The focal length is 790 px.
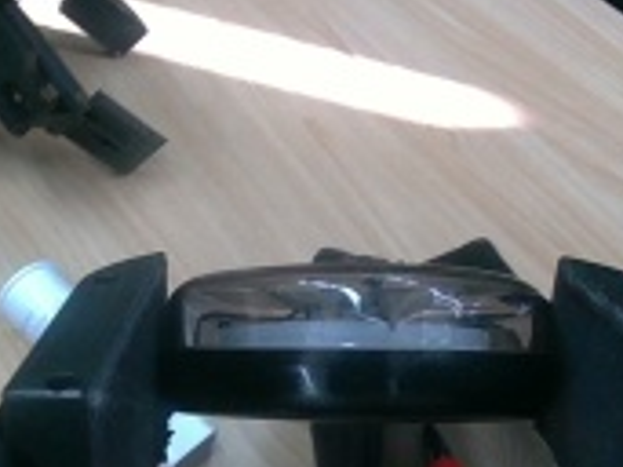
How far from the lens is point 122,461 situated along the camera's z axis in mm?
76

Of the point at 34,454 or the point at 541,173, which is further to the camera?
the point at 541,173

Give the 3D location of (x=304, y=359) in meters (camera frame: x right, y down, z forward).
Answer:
(-0.001, 0.014, 0.089)

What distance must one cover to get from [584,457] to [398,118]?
1.075ft

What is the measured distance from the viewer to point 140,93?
1.278 feet

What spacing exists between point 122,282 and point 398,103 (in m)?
0.337

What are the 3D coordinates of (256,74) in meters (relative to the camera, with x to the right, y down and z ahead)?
(-0.029, -0.082, 0.415)

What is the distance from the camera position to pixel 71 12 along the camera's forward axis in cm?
38.2

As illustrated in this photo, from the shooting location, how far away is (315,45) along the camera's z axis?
17.35 inches

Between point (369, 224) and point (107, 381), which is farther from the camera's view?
point (369, 224)

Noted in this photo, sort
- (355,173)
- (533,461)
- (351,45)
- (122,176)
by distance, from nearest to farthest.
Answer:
(533,461), (122,176), (355,173), (351,45)

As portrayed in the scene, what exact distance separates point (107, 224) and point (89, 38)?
132mm

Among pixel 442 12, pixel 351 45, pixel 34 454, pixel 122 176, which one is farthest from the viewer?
pixel 442 12

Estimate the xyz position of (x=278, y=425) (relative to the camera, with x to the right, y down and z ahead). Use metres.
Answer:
(-0.012, 0.066, 0.271)

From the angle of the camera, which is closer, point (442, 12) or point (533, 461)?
point (533, 461)

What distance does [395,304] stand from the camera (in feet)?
0.299

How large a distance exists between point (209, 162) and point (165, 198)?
3.1 cm

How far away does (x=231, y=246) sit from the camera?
327mm

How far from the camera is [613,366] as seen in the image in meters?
0.084

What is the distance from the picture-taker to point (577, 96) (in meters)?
0.444

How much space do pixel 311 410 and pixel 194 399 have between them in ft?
0.046

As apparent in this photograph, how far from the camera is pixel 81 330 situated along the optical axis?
80 millimetres

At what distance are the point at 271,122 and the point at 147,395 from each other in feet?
1.019
